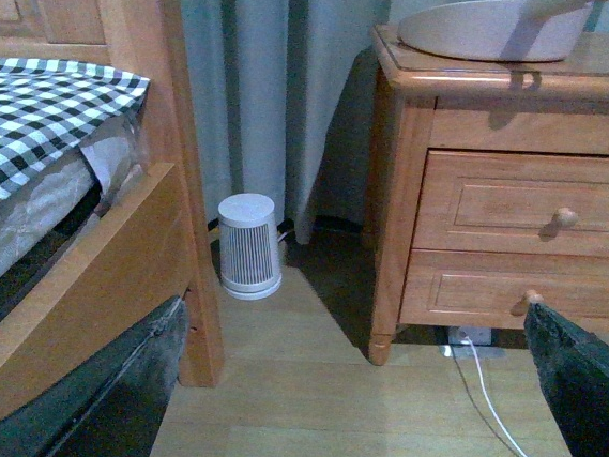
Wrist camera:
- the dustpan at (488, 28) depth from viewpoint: 465 mm
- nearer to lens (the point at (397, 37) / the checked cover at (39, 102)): the checked cover at (39, 102)
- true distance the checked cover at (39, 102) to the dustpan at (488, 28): 451 mm
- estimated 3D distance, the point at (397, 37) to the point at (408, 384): 553 mm
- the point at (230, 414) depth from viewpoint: 666 mm
